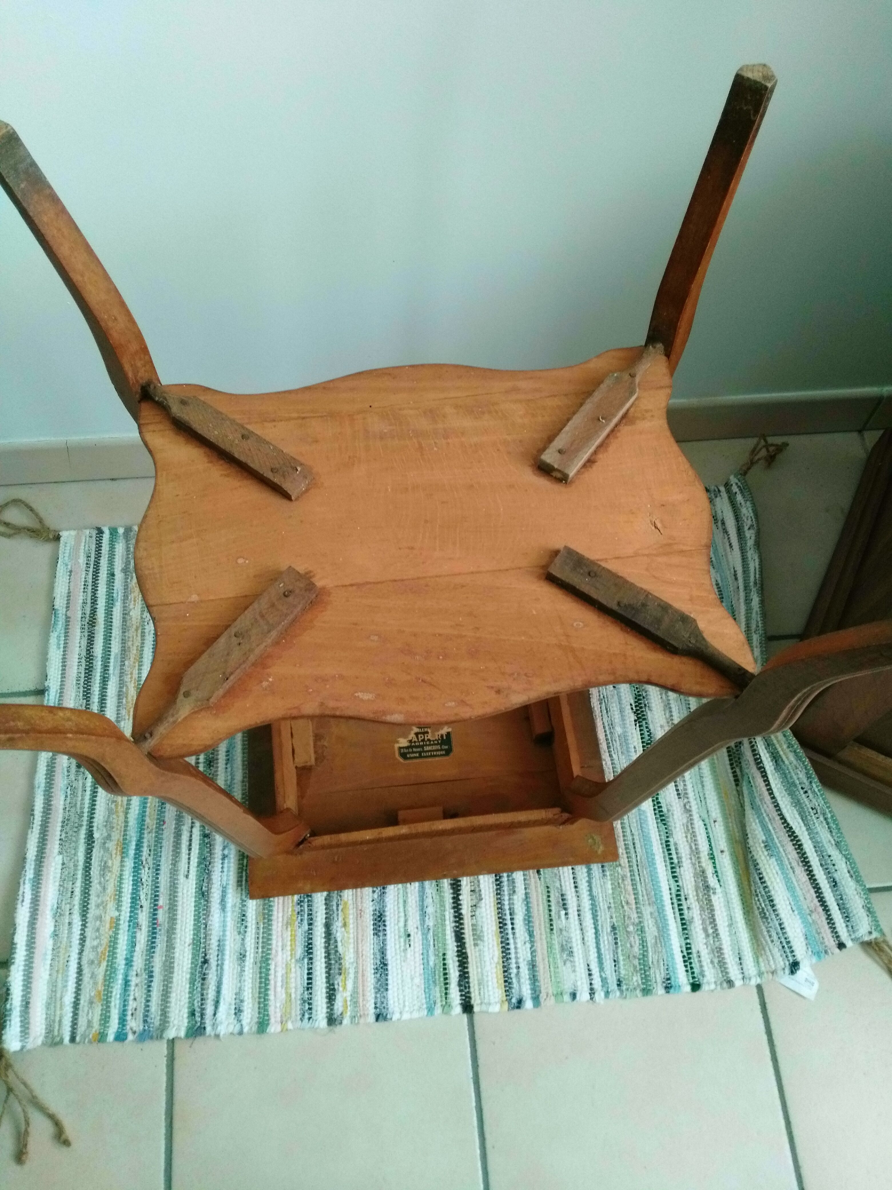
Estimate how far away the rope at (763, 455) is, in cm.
127.4
